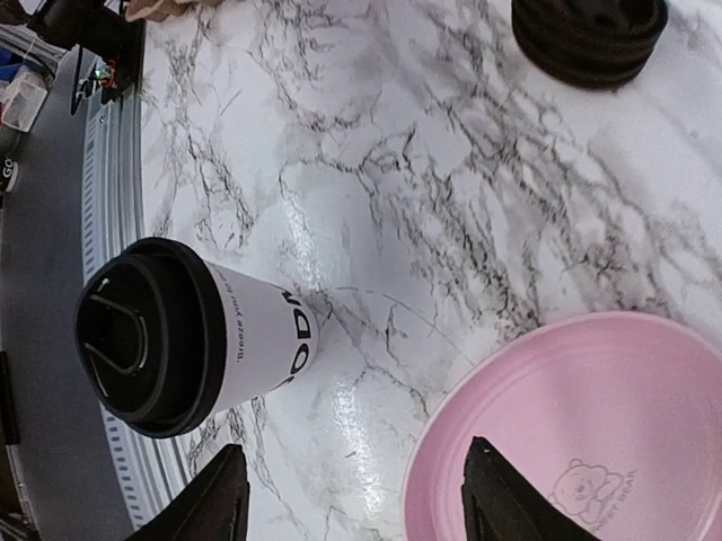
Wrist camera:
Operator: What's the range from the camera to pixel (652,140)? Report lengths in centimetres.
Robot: Approximately 17.3 cm
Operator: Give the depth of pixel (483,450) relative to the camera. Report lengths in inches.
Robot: Approximately 3.3 in
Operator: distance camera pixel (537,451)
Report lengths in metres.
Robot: Approximately 0.176 m
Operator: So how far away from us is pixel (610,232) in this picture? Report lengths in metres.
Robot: Approximately 0.181 m
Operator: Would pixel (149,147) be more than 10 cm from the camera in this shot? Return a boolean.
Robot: True
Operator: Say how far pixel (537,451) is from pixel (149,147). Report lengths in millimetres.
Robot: Approximately 409 mm
